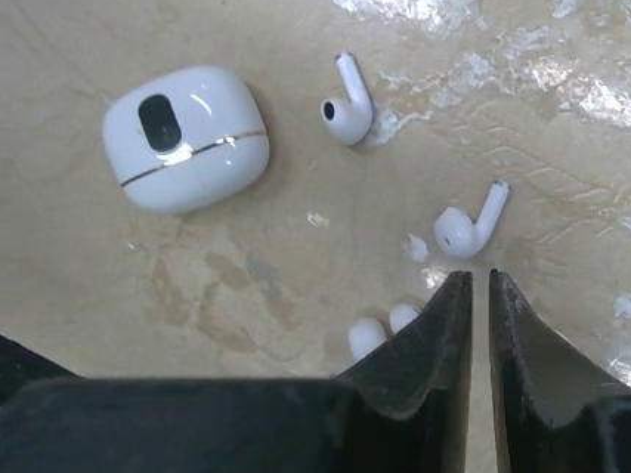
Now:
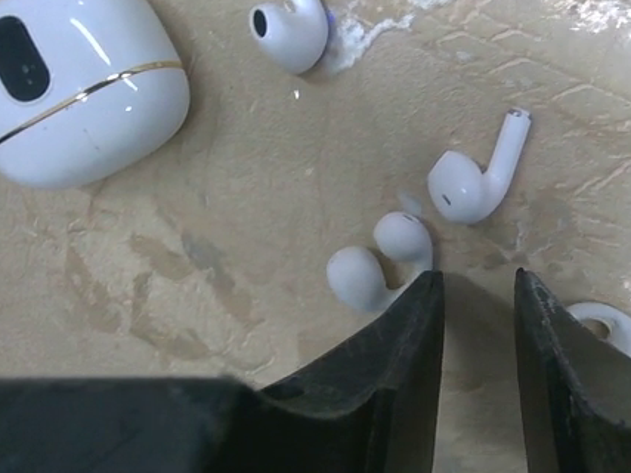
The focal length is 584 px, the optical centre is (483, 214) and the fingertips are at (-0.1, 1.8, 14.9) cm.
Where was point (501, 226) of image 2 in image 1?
[483, 263]
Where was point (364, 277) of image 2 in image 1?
[380, 295]
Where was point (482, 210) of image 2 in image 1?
[471, 250]
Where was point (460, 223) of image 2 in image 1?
[455, 259]
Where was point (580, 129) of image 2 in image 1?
[543, 198]
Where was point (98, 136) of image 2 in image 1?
[206, 179]
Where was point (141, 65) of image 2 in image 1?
[241, 133]
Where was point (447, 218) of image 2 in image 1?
[446, 253]
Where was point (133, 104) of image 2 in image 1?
[232, 159]
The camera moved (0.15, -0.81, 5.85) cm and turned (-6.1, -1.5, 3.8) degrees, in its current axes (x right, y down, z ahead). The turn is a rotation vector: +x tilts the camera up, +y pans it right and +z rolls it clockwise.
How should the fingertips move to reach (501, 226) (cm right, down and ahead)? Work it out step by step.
In image 1: (483, 263)
Lens distortion: small
Corrected for the turn = (483, 263) rotated by (6.1, 1.5, -3.8) degrees = (499, 200)
Disparity in y = 200 - 226 = -26 px
Pixels from centre = 200 - 214 = -14 px
Depth = (focal length * move down - pixels from centre * move ahead) / disparity = (584 * (-0.81) - (-14) * 5.85) / (-26) = (-473.04 - (-81.9)) / (-26) = -391.14 / (-26) = 15.0 cm
Right of the camera = (x - centre x) * depth / focal length = (501 - 483) * 15.0 / 584 = 0.5 cm
Down from the camera = (y - centre y) * depth / focal length = (226 - 214) * 15.0 / 584 = 0.3 cm
Offset = (right, down, depth) - fingertips = (0.5, 0.3, 15.0) - (-0.1, 1.8, 14.9) = (0.6, -1.5, 0.1) cm
Between the fingers? maybe
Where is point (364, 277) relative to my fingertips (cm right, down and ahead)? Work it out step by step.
In image 1: (380, 295)
Lens distortion: small
Corrected for the turn = (380, 295) rotated by (6.1, 1.5, -3.8) degrees = (400, 238)
Disparity in y = 238 - 277 = -39 px
Pixels from centre = 238 - 214 = 24 px
Depth = (focal length * move down - pixels from centre * move ahead) / disparity = (584 * (-0.81) - 24 * 5.85) / (-39) = (-473.04 - 140.4) / (-39) = -613.44 / (-39) = 15.7 cm
Right of the camera = (x - centre x) * depth / focal length = (364 - 483) * 15.7 / 584 = -3.2 cm
Down from the camera = (y - centre y) * depth / focal length = (277 - 214) * 15.7 / 584 = 1.7 cm
Offset = (right, down, depth) - fingertips = (-3.2, 1.7, 15.7) - (-0.1, 1.8, 14.9) = (-3.1, -0.1, 0.8) cm
Between the fingers? maybe
